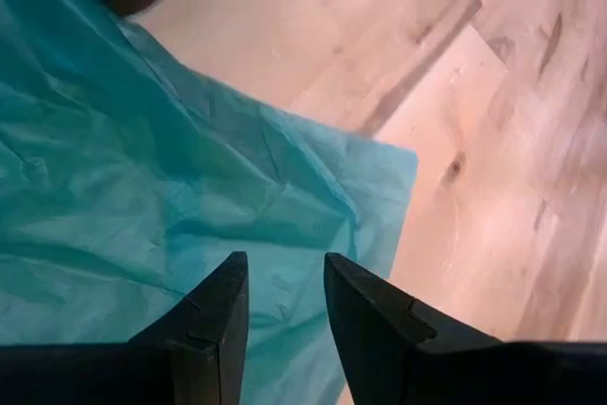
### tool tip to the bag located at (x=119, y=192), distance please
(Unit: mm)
71

